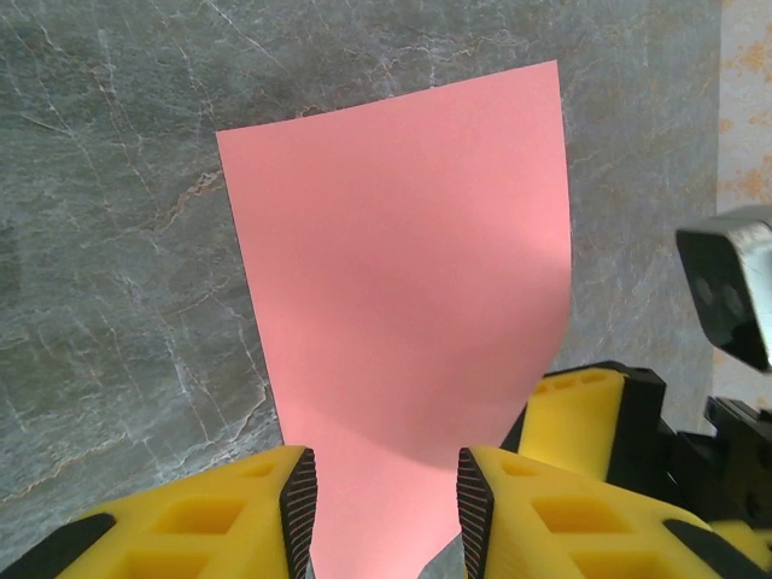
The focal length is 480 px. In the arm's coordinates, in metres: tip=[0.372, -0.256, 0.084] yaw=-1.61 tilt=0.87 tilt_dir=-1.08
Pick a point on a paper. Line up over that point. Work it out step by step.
Paper: pixel (403, 226)
Where the gripper would land: (223, 398)
Error right in the image ≈ 0.072 m
Error up in the image ≈ 0.054 m
Image right, in the arm's axes = (cos(yaw), sin(yaw)) = (cos(-1.61), sin(-1.61)) = (-0.039, -0.999)
Image up, in the arm's axes = (-sin(yaw), cos(yaw)) = (0.999, -0.039)
Move = error right * image right + error up * image up = 0.072 * (-0.039, -0.999) + 0.054 * (0.999, -0.039) = (0.051, -0.074) m
New position = tip + move = (0.372, -0.256) + (0.051, -0.074) = (0.423, -0.330) m
Distance to move = sqrt(0.051^2 + (-0.074)^2) = 0.090 m
Lined up to begin with (within 0.02 m)? 0.090 >= 0.02, so no
